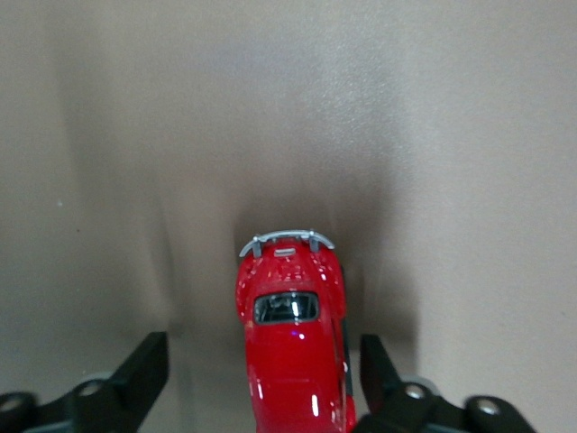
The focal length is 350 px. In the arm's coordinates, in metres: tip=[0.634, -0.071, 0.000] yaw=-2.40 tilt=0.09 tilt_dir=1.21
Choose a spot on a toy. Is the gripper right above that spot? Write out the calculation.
Toy: pixel (293, 361)
Going straight down, the gripper lands at: (267, 344)
Offset right in the image ≈ 0.015 m
Offset up in the image ≈ 0.016 m, ignoring height (the point only appears below the landing spot because of the viewpoint)
Image right, in the arm's axes = (cos(yaw), sin(yaw)) = (cos(-2.40), sin(-2.40)) = (-0.737, -0.675)
Image up, in the arm's axes = (-sin(yaw), cos(yaw)) = (0.675, -0.737)
Move = offset right * image right + offset up * image up = 0.015 * (-0.737, -0.675) + 0.016 * (0.675, -0.737) = (0.000, -0.022) m
New position = tip + move = (0.634, -0.071) + (0.000, -0.022) = (0.634, -0.093) m
Length of the move = sqrt(0.000^2 + (-0.022)^2) = 0.022 m
Lined up (within 0.02 m)? 0.022 >= 0.02, so no
